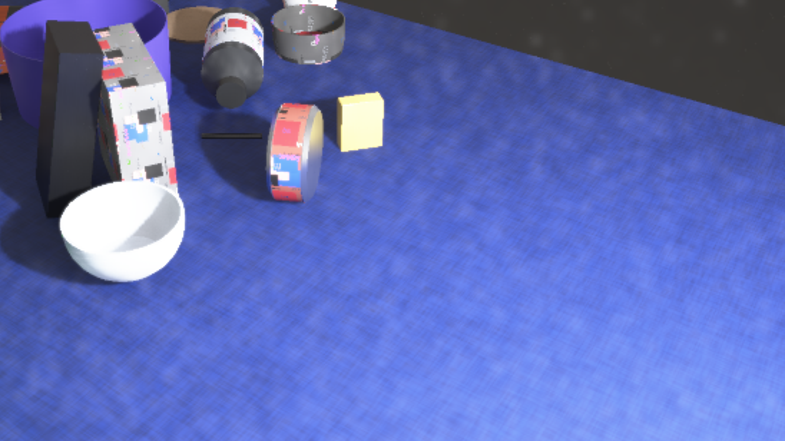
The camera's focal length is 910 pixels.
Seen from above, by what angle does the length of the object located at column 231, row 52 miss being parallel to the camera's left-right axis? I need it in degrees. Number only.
83
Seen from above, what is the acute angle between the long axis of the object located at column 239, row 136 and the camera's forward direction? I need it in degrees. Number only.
85
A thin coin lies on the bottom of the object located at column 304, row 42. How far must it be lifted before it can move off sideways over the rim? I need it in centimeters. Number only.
3
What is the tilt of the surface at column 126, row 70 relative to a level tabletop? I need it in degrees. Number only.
0
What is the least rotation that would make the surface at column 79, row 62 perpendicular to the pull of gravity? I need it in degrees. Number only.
90
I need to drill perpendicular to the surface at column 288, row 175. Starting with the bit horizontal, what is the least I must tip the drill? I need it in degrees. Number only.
6
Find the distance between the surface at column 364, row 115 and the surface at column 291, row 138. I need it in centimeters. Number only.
12
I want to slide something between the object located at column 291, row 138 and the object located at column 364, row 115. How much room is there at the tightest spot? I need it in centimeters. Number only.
3
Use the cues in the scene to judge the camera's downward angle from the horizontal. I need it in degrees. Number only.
38
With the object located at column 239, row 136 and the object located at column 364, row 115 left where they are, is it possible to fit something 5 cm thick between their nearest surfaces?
yes
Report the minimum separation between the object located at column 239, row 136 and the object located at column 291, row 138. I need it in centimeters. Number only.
6
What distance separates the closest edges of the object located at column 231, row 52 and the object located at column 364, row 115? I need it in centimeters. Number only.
10
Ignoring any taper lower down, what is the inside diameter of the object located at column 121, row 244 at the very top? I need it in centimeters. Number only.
9
